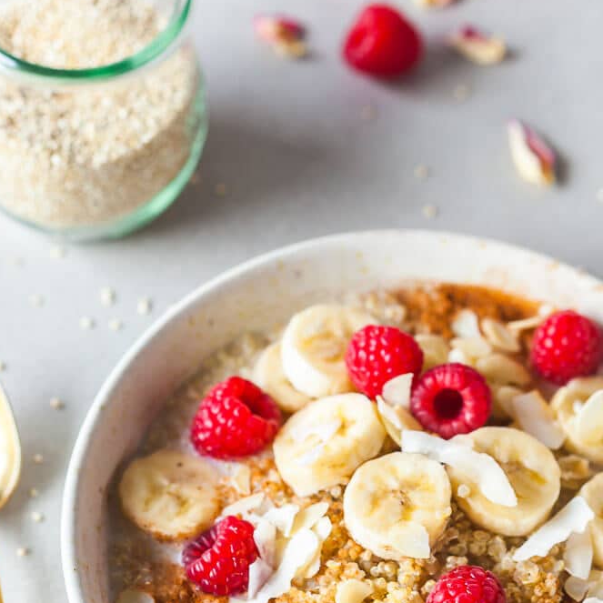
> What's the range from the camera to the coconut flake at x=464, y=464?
It's about 49.8 cm away.
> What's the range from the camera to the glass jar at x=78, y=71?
It's about 53.8 cm away.
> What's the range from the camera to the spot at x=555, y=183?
It's about 60.6 cm away.
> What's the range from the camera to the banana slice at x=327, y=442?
It's about 50.5 cm away.
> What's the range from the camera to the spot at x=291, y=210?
It's about 60.3 cm away.
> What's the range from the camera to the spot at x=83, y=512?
It's about 50.2 cm away.
